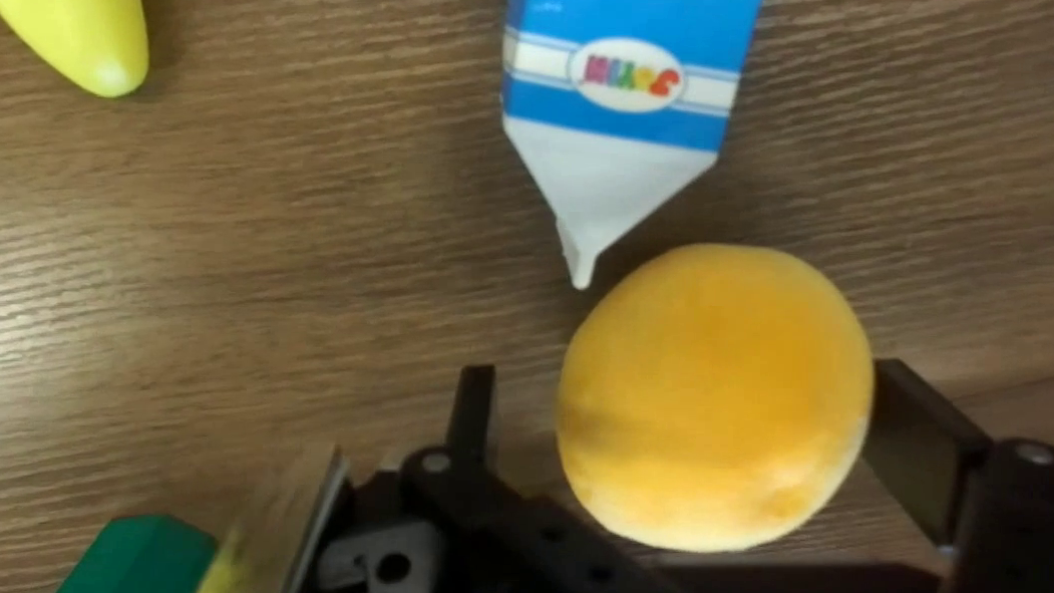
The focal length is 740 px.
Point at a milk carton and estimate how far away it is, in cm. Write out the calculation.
Position in the image: (629, 23)
Opposite edges: (503, 121), (726, 121)
Apparent size = 726 - 503 = 223 px
Actual size ≈ 3.9 cm
Depth = focal length * actual size / apparent size = 740 * 3.9 / 223 = 12.9 cm
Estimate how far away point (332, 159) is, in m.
0.17
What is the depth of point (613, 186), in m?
0.13
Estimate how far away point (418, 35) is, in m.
0.16
